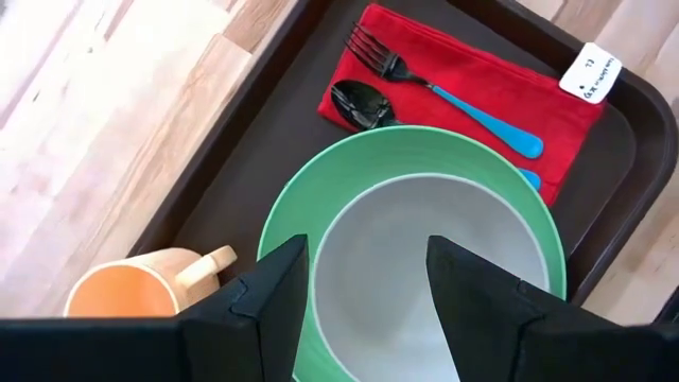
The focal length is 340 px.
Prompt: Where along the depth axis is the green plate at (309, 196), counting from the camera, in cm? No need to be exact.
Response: 30 cm from the camera.

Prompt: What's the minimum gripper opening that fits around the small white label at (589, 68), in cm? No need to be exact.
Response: That'd be about 4 cm.

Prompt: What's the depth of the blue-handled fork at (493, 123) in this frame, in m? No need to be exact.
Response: Somewhere near 0.31 m.

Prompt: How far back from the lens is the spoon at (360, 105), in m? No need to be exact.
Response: Close to 0.30 m.

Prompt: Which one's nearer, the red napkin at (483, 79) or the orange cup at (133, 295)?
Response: The orange cup is closer to the camera.

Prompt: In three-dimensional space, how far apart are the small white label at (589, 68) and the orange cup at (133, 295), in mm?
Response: About 409 mm apart.

